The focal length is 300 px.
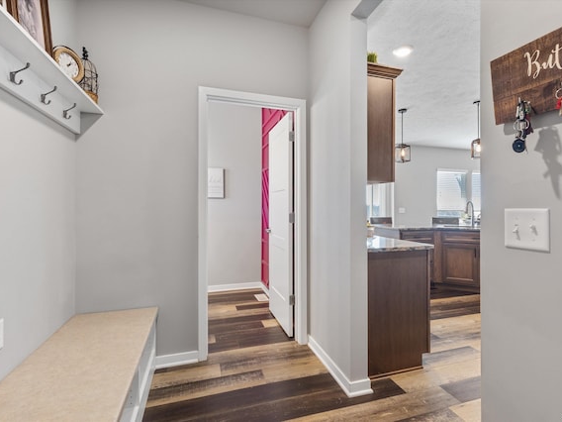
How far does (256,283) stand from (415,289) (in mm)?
2690

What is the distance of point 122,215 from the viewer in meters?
2.21

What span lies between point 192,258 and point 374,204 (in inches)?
224

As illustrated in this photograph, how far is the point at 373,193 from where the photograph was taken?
23.6 feet

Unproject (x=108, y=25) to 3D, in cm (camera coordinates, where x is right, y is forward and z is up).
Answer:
(-123, 218, 133)

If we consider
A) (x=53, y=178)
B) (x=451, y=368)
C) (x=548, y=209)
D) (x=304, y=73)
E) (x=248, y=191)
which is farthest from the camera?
(x=248, y=191)

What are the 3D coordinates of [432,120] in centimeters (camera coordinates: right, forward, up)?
(255, 492, 152)

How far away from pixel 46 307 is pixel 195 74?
6.01ft

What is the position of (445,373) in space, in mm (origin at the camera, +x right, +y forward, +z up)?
(1170, 2080, -1154)

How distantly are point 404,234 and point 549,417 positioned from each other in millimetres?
3898

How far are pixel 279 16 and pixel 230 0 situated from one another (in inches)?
16.1

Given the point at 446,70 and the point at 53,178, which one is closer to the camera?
the point at 53,178

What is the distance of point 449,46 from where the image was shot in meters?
2.66

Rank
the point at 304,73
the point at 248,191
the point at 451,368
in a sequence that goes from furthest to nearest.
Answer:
the point at 248,191, the point at 304,73, the point at 451,368

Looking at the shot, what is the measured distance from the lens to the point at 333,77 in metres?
2.11

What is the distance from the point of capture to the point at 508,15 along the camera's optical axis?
847mm

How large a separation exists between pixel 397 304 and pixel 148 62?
2.54 m

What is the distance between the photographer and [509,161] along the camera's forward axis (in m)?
0.86

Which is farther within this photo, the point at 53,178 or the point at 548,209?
the point at 53,178

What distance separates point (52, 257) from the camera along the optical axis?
5.85 ft

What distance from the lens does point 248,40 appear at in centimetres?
247

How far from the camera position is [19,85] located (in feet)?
4.48

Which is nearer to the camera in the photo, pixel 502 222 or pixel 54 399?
pixel 502 222
